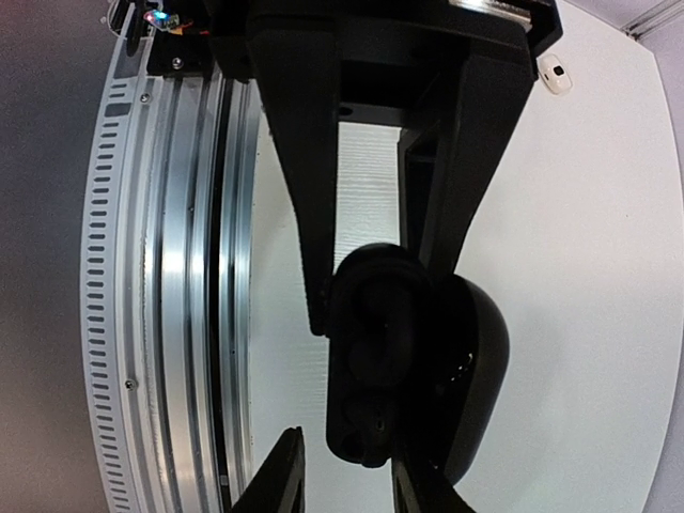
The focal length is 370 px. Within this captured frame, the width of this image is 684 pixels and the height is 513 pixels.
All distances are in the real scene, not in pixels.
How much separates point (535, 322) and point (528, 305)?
24 millimetres

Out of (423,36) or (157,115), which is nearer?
(423,36)

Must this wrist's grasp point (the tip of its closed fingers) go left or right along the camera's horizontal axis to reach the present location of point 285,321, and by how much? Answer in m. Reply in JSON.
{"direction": "left", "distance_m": 0.053}

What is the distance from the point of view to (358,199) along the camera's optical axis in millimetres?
338

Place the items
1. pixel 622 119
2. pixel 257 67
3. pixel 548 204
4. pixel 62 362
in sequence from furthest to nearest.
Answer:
pixel 622 119
pixel 548 204
pixel 62 362
pixel 257 67

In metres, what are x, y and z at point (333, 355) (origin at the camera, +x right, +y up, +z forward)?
(-0.002, -0.023, 0.082)

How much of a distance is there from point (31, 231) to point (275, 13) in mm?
366

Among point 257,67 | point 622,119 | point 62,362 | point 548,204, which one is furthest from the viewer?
point 622,119

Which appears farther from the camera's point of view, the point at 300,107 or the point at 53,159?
the point at 53,159

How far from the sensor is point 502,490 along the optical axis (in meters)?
0.359

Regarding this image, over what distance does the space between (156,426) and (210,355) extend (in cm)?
9.5

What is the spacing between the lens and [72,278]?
283 mm

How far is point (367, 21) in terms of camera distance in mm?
71

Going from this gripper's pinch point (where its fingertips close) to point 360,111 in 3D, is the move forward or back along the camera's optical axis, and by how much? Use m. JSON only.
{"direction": "forward", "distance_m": 0.028}

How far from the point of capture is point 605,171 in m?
0.404

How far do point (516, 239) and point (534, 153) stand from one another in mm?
110

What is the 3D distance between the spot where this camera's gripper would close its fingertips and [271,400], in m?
0.246

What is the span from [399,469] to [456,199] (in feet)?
0.231

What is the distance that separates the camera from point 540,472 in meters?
0.371

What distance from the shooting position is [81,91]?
28.8 cm

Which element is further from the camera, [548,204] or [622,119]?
[622,119]

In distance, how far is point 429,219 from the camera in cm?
9.3

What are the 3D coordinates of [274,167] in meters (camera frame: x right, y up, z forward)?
(-0.064, 0.081, 0.324)

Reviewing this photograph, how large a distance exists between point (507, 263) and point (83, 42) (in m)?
0.534

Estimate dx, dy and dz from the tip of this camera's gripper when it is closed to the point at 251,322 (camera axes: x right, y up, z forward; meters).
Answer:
(-0.083, -0.007, 0.222)

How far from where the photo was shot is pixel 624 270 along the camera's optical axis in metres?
0.405

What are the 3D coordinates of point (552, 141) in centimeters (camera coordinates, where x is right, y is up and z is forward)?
(25.7, 14.1, 38.5)
